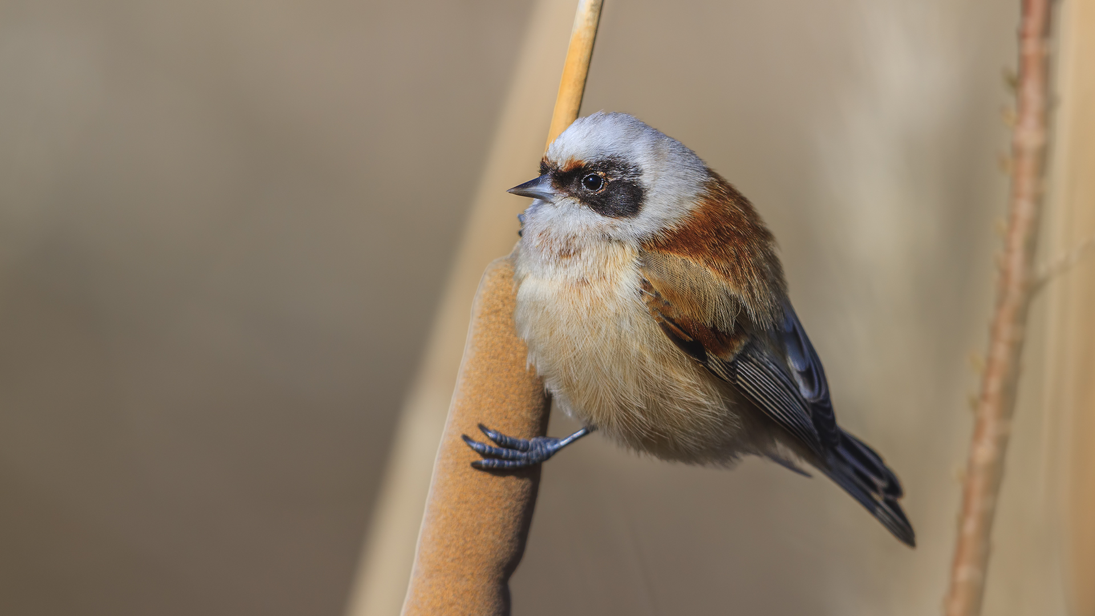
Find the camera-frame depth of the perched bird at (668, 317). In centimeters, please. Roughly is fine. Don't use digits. Sixteen centimetres.
